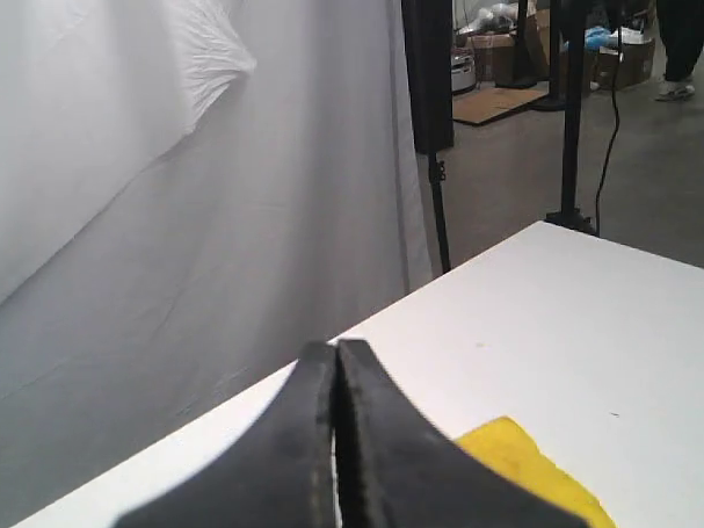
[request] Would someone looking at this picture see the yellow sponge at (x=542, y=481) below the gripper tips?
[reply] yes
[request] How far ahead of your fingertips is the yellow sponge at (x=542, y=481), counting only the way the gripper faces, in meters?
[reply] 0.241 meters
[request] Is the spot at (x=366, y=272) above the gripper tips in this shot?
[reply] yes
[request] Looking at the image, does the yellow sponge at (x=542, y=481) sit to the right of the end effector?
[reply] yes
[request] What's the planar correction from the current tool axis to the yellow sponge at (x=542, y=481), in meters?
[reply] right: 0.155 meters, down: 0.238 meters
